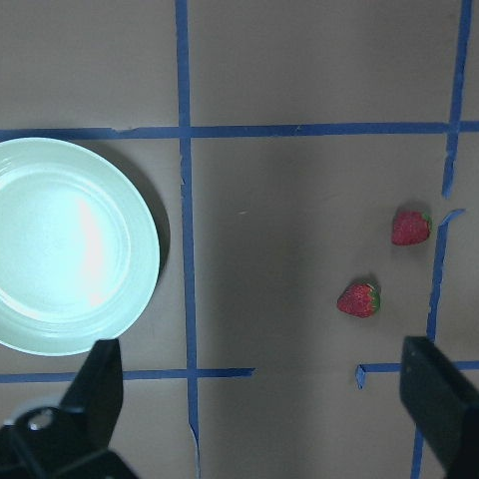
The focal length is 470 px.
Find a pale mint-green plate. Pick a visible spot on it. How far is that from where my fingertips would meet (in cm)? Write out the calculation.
Where the fingertips would meet: pixel (260, 351), depth ≈ 15.9 cm
Pale mint-green plate: pixel (44, 239), depth ≈ 43.0 cm
Ahead = object depth − fingertip depth = 43.0 − 15.9 = 27.1 cm
Right of the fingertips ≈ -18.0 cm
Down from the fingertips ≈ -3.7 cm
Straight-line distance = √(ahead² + right² + down²) = √(27.1² + (-18.0)² + (-3.7)²) = 32.7 cm
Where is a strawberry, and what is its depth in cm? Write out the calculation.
Position in the image: (359, 301)
Opposite edges: (338, 299), (379, 299)
Apparent size = 379 − 338 = 41 px
Real size ≈ 3.7 cm
Distance = focal length × real size ÷ apparent size = 470 × 3.7 ÷ 41 = 42.4 cm
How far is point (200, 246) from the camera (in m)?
0.441
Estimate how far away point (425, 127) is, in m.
0.419
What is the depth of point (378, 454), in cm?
50.2
